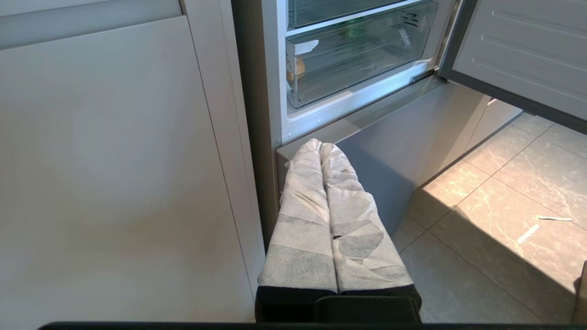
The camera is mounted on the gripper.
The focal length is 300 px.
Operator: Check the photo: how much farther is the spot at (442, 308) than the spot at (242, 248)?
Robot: 13.3 inches.
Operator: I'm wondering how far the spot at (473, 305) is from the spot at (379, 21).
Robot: 43.9 inches.
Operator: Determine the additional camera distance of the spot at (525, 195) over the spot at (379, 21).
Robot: 35.9 inches.
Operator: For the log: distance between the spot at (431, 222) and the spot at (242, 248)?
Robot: 40.7 inches.
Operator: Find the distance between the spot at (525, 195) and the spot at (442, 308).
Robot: 34.1 inches.
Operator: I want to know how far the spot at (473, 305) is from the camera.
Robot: 45.7 inches.
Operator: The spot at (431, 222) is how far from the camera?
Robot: 57.3 inches.
